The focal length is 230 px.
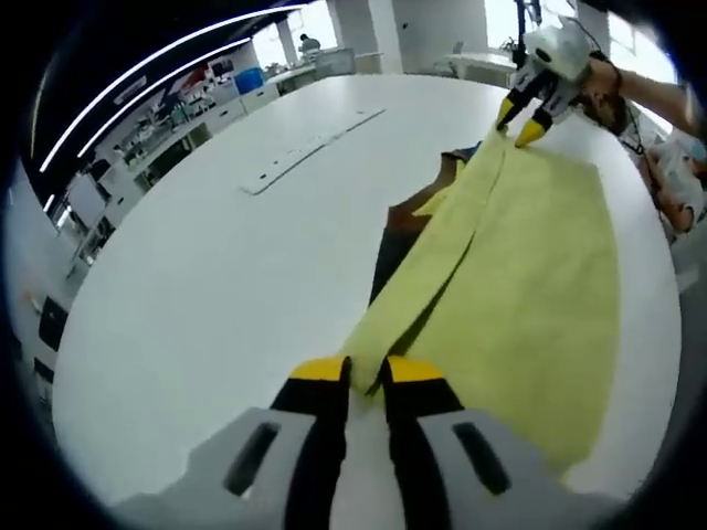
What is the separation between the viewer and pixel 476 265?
152 mm

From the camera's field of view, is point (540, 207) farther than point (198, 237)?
No

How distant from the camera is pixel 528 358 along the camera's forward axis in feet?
0.352

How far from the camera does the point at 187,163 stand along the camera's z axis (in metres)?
0.509

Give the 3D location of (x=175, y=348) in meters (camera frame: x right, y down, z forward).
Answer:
(-0.181, 0.084, 0.157)

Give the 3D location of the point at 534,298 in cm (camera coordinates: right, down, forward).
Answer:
(11.8, 2.6, 12.8)

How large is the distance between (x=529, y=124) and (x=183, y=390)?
0.492 metres

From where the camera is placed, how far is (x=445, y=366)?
11.7 cm

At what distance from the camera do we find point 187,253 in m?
0.236

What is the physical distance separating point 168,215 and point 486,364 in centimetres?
51.4

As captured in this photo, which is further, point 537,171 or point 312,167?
point 312,167

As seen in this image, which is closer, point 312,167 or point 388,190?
point 388,190

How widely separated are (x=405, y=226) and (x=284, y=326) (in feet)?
0.402

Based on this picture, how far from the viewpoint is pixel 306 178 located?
0.272m

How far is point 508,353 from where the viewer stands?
0.368 ft

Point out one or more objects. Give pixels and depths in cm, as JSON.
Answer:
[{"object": "yellow garment", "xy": [530, 276], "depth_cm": 13.8}, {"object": "table", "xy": [221, 276], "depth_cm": 19.9}]

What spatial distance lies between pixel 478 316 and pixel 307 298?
0.120 meters

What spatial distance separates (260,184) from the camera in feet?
0.929
